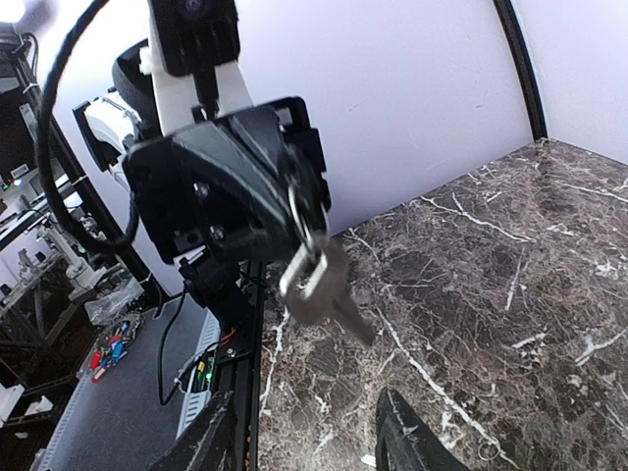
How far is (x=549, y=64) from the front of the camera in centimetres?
51.4

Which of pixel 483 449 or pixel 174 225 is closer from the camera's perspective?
pixel 174 225

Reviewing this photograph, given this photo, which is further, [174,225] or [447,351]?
[447,351]

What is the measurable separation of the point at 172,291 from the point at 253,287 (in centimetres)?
27.1

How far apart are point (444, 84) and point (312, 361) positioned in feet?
1.961

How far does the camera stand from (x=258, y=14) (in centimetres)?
54.2

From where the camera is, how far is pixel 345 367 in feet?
1.249

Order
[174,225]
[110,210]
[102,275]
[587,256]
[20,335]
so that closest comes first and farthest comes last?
1. [174,225]
2. [587,256]
3. [110,210]
4. [102,275]
5. [20,335]

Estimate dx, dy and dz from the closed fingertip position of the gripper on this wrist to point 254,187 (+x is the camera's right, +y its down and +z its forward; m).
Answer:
(-0.017, -0.068, 0.015)

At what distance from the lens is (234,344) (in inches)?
19.66

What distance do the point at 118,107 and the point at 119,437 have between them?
48.9cm

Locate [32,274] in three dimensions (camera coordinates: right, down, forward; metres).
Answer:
(-2.754, 0.383, 2.629)

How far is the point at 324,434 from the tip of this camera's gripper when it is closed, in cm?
26.7

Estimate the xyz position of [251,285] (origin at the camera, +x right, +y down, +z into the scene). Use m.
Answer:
(-0.101, 0.093, 0.632)

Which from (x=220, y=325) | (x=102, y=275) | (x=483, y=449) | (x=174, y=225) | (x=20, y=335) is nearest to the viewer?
(x=174, y=225)

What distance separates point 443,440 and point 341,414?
114mm

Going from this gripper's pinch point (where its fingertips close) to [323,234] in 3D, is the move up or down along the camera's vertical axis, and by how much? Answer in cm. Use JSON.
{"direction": "up", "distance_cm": 5.3}

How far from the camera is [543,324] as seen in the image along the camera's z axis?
28.9 centimetres

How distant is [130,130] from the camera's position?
1.107 ft

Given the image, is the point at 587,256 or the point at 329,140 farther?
the point at 329,140

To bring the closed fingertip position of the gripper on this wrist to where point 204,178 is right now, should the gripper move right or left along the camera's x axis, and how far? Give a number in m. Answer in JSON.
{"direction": "left", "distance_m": 0.041}

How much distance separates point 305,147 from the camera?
6.94 inches

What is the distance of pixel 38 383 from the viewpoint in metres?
2.261

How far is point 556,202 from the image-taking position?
1.409ft

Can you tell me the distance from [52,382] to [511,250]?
97.9 centimetres

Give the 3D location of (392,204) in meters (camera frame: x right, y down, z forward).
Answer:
(0.192, -0.070, 0.720)

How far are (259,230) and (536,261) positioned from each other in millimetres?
389
